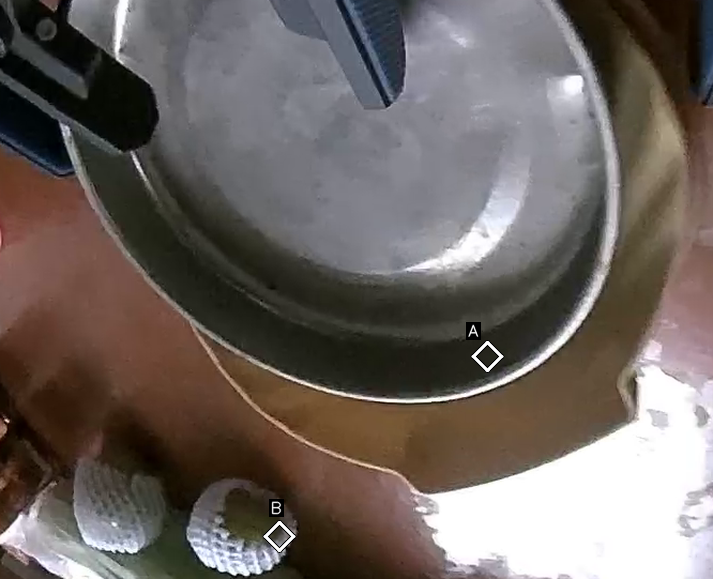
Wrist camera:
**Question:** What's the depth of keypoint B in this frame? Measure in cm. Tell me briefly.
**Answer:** Its depth is about 33.6 cm.

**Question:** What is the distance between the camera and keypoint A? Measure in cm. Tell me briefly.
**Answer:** It's about 14.9 cm away.

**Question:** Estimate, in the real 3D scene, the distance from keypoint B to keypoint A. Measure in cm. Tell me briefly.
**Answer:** Somewhere around 23.2 cm.

